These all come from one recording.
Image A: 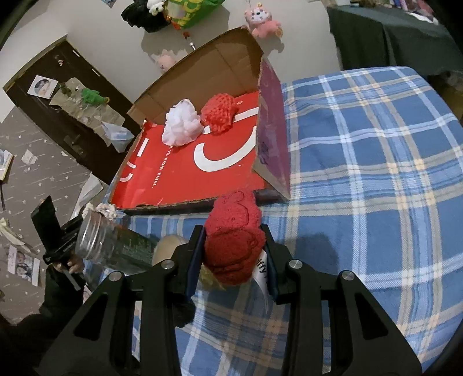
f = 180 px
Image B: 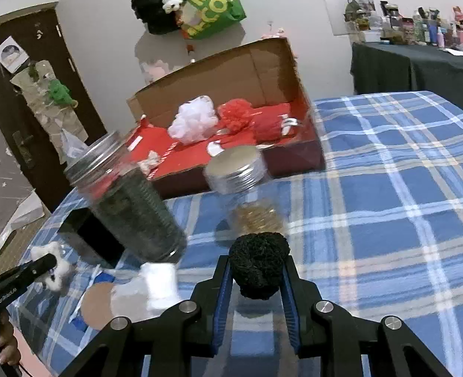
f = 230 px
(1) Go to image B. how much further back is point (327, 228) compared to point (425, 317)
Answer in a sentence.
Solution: Along the optical axis, point (327, 228) lies beyond point (425, 317) by 88 mm.
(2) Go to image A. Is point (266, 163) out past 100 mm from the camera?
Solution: yes
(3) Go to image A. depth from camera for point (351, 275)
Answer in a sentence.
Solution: Measured from the camera, point (351, 275) is 61 mm away.
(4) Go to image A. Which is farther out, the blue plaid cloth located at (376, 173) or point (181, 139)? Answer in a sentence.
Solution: Of the blue plaid cloth located at (376, 173) and point (181, 139), the more distant from the viewpoint is point (181, 139).
